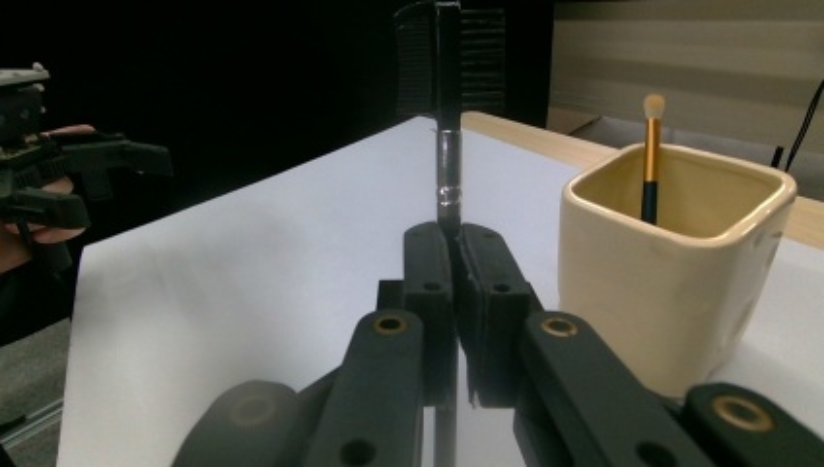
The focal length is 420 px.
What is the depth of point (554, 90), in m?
1.707
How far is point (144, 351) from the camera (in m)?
0.334
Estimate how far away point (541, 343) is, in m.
0.065
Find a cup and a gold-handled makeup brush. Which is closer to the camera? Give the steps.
Cup: pixel (671, 263), depth ≈ 17.8 cm
Gold-handled makeup brush: pixel (652, 154), depth ≈ 23.4 cm
Depths: 17.8 < 23.4
Answer: cup
